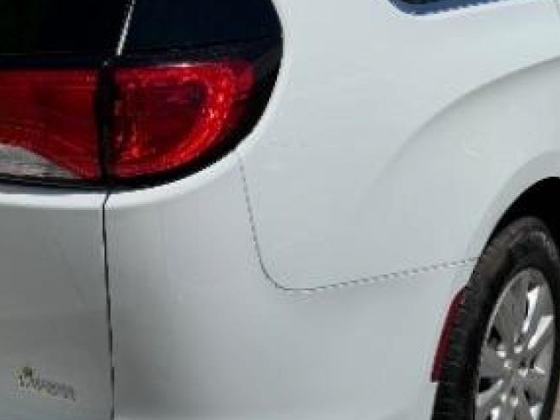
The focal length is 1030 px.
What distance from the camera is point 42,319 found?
70.5 inches

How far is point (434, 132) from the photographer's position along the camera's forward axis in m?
2.09

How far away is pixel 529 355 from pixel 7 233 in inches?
58.1

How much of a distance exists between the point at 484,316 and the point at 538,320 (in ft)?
1.41

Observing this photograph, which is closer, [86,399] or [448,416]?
[86,399]

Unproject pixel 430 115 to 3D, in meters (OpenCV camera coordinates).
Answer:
(0.30, -0.19, 2.08)

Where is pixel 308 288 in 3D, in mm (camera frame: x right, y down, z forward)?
(50, 140, 1870)

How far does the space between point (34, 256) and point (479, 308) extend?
40.4 inches

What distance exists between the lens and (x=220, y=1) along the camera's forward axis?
1.76m

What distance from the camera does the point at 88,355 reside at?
1.77m

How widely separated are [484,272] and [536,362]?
0.52 meters

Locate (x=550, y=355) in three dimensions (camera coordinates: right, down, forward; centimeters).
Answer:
(71, 38, 278)

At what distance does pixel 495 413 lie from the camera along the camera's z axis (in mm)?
2555

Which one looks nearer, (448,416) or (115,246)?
(115,246)

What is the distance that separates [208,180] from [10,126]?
35cm

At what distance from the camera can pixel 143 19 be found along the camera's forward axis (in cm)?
170

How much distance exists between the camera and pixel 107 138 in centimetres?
169

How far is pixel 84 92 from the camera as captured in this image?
1685 mm

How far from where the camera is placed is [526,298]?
2.61 meters

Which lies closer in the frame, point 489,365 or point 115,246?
point 115,246

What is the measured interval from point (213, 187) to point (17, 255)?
36 centimetres
